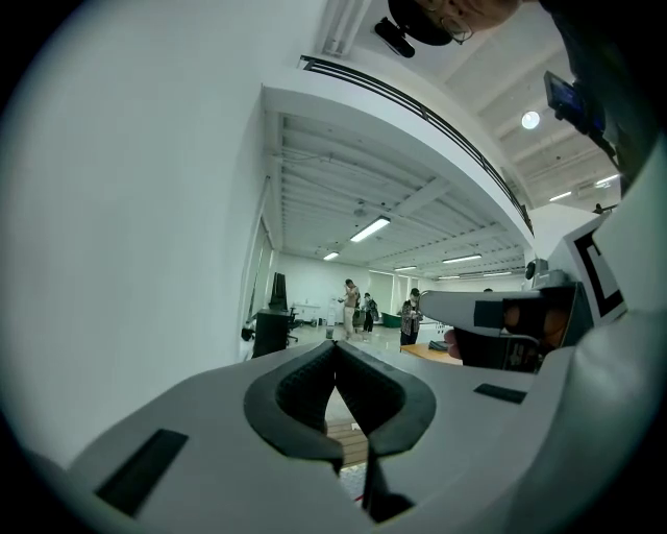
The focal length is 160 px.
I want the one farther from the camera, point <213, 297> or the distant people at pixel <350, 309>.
The distant people at pixel <350, 309>.
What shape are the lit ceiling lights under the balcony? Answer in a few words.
Long, thin strips
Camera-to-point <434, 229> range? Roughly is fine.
285 cm.
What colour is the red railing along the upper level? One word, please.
Black
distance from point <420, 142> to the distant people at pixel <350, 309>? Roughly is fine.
414 cm.
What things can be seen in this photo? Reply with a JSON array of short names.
["gripper", "people", "white wall", "ceiling lights", "balcony railing", "black monitor", "glasses", "table"]
